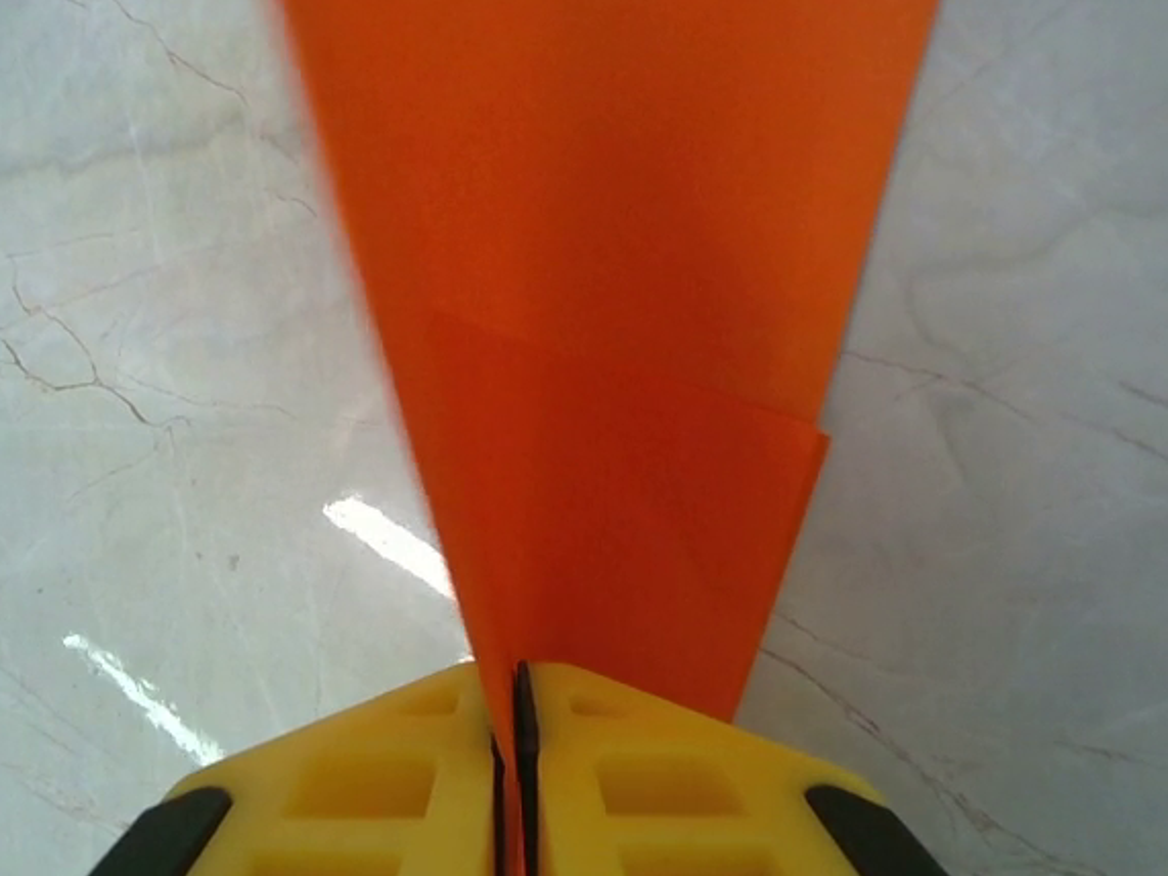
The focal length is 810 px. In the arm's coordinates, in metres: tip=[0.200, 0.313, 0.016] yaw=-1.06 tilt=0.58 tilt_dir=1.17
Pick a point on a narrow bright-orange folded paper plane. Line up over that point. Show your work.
Narrow bright-orange folded paper plane: at (614, 318)
Going straight down, the gripper lands at: (539, 681)
Offset right in the image ~ 0.011 m
Offset up in the image ~ 0.043 m
Image right, in the arm's axes = (cos(yaw), sin(yaw)) = (cos(-1.06), sin(-1.06)) = (0.489, -0.872)
Image up, in the arm's axes = (-sin(yaw), cos(yaw)) = (0.872, 0.489)
Move = offset right * image right + offset up * image up = 0.011 * (0.489, -0.872) + 0.043 * (0.872, 0.489) = (0.043, 0.011) m
Goal = tip + move = (0.200, 0.313) + (0.043, 0.011) = (0.243, 0.324) m
Distance to move = sqrt(0.043**2 + 0.011**2) = 0.044 m
Lined up before moving (within 0.02 m)? 0.044 >= 0.02, so no
